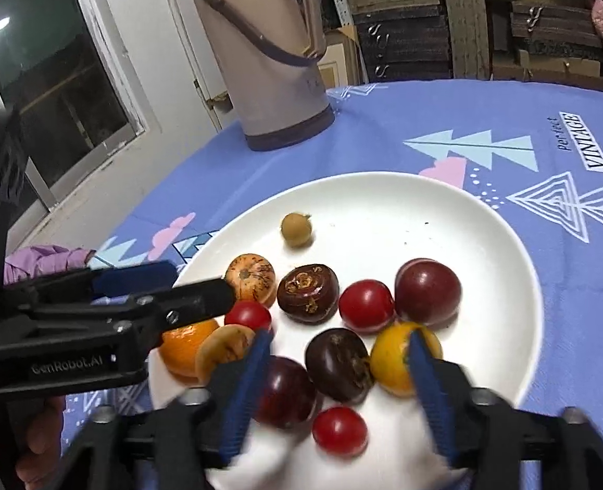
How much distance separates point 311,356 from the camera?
6.02 inches

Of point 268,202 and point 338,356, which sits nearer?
point 338,356

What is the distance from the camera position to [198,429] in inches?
2.70

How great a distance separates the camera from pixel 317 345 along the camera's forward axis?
0.15m

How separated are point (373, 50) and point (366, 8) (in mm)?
203

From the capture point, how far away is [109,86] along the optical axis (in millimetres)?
1144

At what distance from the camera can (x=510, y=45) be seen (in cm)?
114.2

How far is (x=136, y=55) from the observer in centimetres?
110.5

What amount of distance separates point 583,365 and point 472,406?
135 millimetres

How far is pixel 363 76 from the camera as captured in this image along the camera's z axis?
1.28 meters

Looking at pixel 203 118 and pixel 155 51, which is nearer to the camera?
pixel 155 51

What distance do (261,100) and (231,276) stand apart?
1.060ft

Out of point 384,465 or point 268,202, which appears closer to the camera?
point 384,465

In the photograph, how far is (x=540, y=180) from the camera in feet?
0.80

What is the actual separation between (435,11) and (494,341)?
4.367 ft

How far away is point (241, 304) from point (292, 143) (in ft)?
1.11

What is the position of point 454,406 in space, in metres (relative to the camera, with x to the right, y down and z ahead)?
(0.039, 0.043, 0.069)

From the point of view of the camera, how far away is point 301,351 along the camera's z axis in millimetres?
198

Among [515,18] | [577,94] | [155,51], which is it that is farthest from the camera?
[155,51]

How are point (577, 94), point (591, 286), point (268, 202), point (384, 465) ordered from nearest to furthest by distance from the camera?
1. point (384, 465)
2. point (591, 286)
3. point (268, 202)
4. point (577, 94)

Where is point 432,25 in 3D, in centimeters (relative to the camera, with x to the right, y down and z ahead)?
(49.9, -90.5, 99.6)

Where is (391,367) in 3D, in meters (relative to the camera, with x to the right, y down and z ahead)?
(0.041, 0.057, 0.137)

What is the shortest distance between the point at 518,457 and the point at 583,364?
0.14 metres
